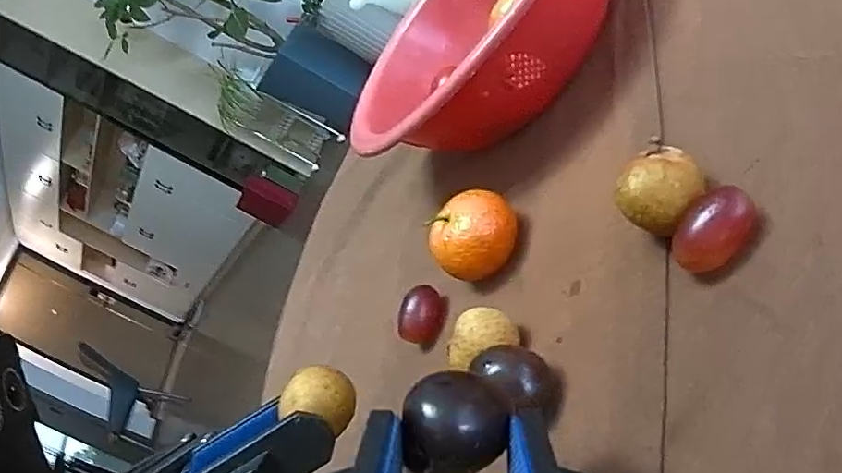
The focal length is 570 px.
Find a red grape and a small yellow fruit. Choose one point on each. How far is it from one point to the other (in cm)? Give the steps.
Red grape: at (421, 311), depth ≈ 24.9 cm
Small yellow fruit: at (319, 391), depth ≈ 17.4 cm
Offset in the image plane ≈ 3.6 cm
Depth offset = 24.9 - 17.4 = 7.5 cm
Distance = sqrt(offset in the image plane^2 + depth offset^2) = sqrt(3.6^2 + 7.5^2) = 8.3 cm
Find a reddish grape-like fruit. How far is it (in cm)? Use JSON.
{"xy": [719, 224], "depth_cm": 13.1}
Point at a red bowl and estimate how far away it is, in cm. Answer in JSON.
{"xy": [452, 82], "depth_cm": 20.6}
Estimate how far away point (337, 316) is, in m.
0.367
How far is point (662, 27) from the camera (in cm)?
20.8
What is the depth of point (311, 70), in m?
2.440
